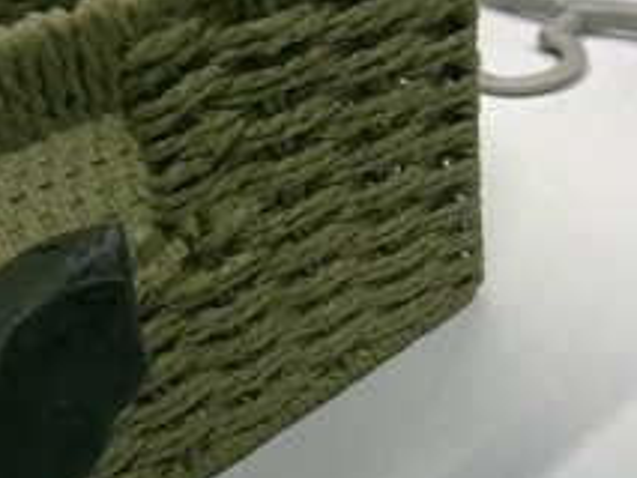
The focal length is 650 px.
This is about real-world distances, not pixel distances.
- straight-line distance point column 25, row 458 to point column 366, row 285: 0.114 m
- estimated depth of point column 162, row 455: 0.159 m
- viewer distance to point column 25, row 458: 0.072 m
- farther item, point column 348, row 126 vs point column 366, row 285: point column 366, row 285
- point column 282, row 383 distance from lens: 0.173 m
